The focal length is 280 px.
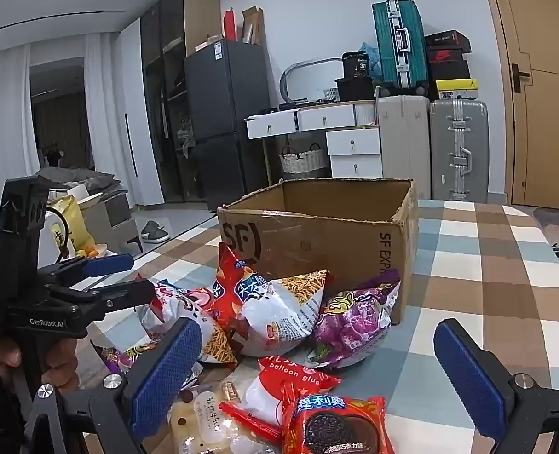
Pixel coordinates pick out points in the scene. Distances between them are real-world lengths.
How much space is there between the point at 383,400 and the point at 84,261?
0.295 metres

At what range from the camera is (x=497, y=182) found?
159.9cm

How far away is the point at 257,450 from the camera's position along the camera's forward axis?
0.135 metres

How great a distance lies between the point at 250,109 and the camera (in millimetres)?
2169

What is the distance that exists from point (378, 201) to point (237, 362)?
0.257 m

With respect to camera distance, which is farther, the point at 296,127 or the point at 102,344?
the point at 296,127

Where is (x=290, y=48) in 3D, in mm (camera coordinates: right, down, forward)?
(42, -1526, 2072)

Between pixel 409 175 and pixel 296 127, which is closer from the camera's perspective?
pixel 409 175

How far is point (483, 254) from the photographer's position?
0.307m

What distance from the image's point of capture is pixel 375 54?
149.4 centimetres

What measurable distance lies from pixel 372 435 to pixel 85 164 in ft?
12.550

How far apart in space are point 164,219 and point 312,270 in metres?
2.738

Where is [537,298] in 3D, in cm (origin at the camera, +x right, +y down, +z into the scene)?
(27.0, 7.3, 19.9)

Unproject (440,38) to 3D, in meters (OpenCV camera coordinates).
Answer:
(0.939, -1.206, 1.257)

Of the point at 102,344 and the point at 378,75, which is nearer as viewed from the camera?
the point at 102,344

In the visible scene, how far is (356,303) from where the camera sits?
0.652 ft

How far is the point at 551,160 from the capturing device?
4.135 feet

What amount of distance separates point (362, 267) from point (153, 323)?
17.1 cm

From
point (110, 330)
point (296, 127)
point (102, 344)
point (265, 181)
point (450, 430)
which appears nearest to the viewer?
point (450, 430)

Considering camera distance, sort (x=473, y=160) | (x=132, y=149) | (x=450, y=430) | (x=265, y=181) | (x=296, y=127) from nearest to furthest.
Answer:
(x=450, y=430) → (x=473, y=160) → (x=296, y=127) → (x=265, y=181) → (x=132, y=149)

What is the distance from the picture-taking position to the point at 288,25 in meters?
1.992

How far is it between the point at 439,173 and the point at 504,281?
1393mm

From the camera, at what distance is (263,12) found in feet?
6.710
